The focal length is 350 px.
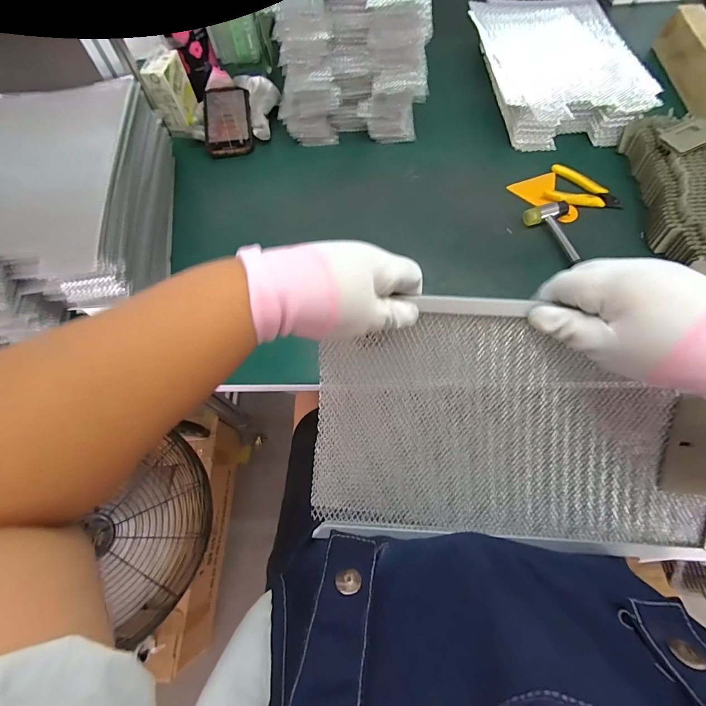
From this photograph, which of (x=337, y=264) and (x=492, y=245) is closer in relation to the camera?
(x=337, y=264)

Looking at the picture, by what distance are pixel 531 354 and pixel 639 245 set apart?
0.387 m

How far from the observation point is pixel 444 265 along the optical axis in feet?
1.862

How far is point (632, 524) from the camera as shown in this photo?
29.4cm

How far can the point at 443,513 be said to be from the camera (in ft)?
1.003

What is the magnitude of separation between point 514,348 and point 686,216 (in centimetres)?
40.4

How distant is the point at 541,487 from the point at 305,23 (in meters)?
0.630

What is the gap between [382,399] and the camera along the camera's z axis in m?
0.318

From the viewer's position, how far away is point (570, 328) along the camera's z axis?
24.2 centimetres

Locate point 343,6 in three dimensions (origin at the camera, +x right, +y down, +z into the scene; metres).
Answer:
(-0.014, -0.485, 0.485)

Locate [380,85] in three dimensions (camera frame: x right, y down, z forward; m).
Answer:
(0.042, -0.409, 0.530)

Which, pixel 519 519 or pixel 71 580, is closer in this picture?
pixel 71 580

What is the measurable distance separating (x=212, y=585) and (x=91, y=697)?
3.216 feet

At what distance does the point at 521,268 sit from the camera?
0.521m

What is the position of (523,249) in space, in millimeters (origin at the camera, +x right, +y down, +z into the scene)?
(258, -157, 525)

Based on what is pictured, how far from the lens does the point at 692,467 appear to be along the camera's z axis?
27.9 cm

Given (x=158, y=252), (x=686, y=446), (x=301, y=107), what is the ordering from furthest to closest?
1. (x=301, y=107)
2. (x=158, y=252)
3. (x=686, y=446)

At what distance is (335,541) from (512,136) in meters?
0.685

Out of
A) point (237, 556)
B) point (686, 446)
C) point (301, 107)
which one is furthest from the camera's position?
point (237, 556)

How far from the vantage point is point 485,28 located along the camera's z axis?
62.8 cm

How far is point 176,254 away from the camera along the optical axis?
0.529 m

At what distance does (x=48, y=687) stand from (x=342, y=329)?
0.197 m
